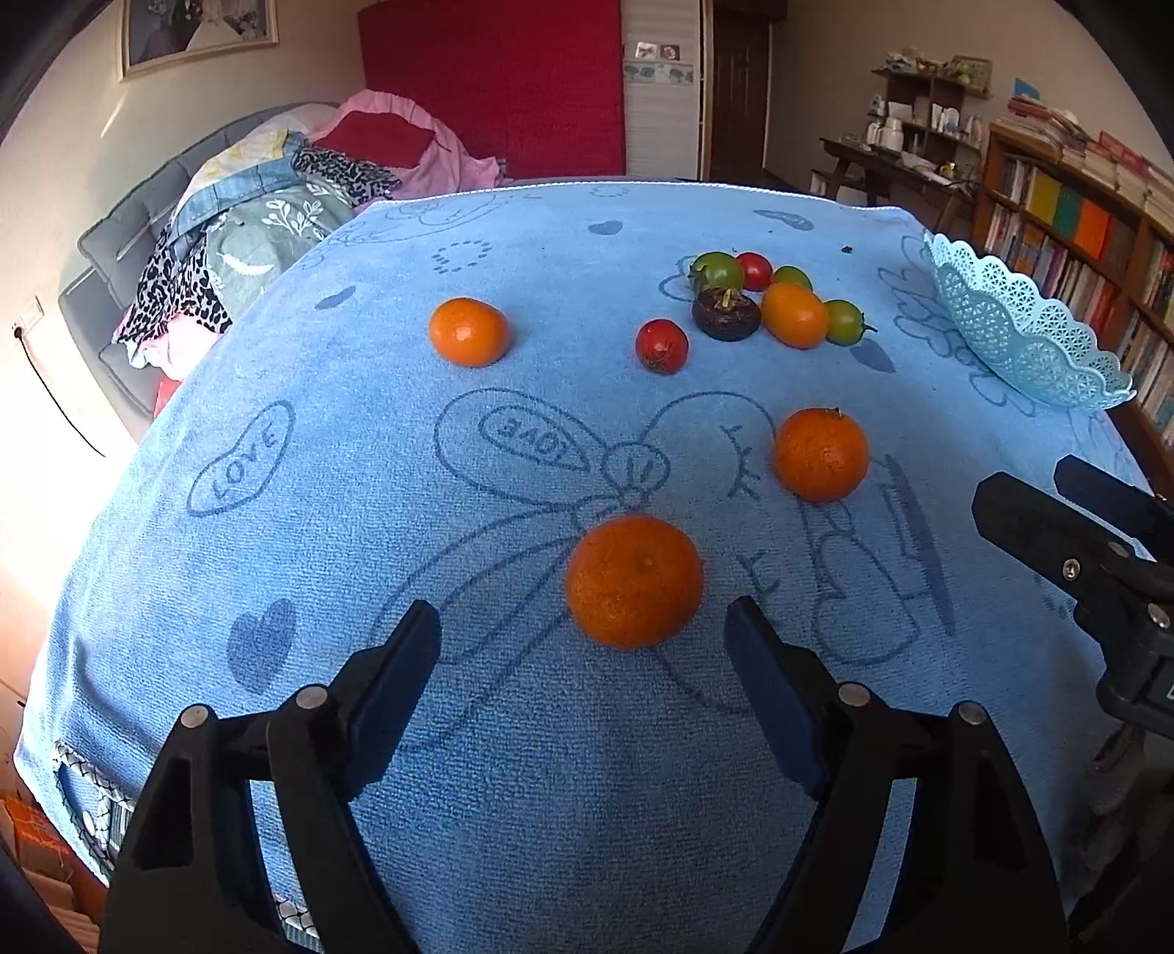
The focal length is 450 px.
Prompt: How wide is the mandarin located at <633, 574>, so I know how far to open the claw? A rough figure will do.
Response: 38 mm

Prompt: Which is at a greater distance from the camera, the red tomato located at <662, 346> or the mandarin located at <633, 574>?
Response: the red tomato

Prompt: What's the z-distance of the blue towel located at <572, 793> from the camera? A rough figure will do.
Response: 102 mm

